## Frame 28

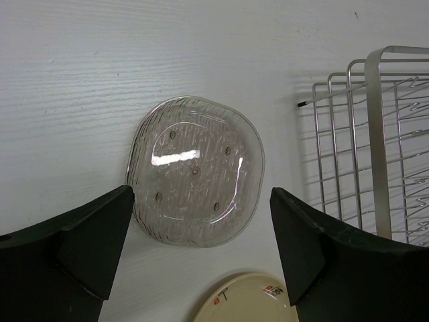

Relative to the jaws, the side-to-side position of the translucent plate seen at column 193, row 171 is 1 cm to the left.
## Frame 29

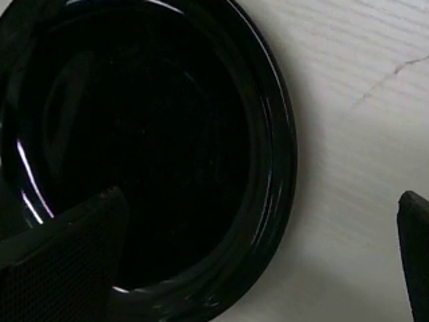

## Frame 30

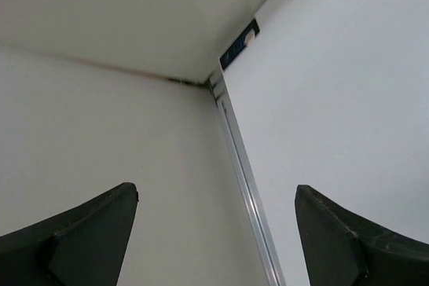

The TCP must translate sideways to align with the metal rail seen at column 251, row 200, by 5 cm to the right.
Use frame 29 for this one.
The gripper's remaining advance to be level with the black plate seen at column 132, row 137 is 6 cm.
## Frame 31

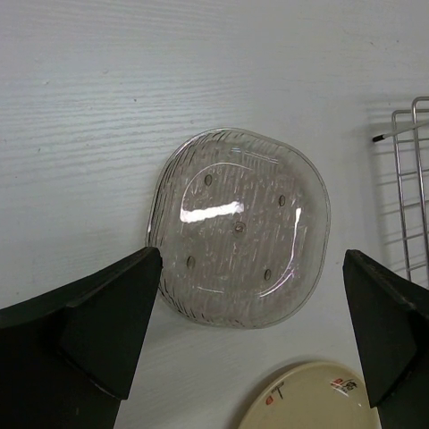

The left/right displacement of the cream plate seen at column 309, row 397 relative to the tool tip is 5 cm to the right.
